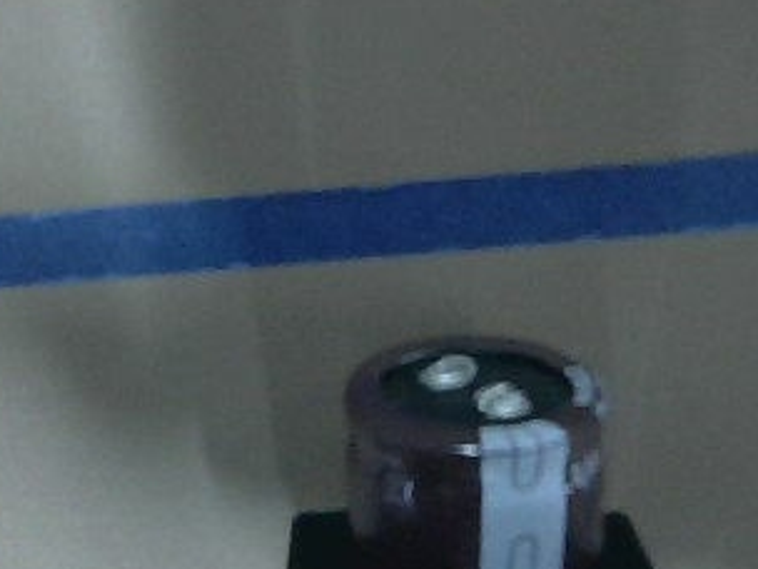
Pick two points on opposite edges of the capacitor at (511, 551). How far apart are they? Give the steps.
Physical size ≈ 2.8 cm
Opposite edges: (357, 551), (599, 551)
Size in the image = 599 − 357 = 242 px
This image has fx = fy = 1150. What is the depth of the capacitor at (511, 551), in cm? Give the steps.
Distance = focal length × physical size ÷ size in the image = 1150 × 2.8 ÷ 242 = 13.3 cm
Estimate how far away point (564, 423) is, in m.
0.128
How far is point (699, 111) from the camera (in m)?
0.144
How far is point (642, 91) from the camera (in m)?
0.144
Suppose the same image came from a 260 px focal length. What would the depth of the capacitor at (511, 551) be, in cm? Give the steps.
Distance = focal length × physical size ÷ size in the image = 260 × 2.8 ÷ 242 = 3.0 cm
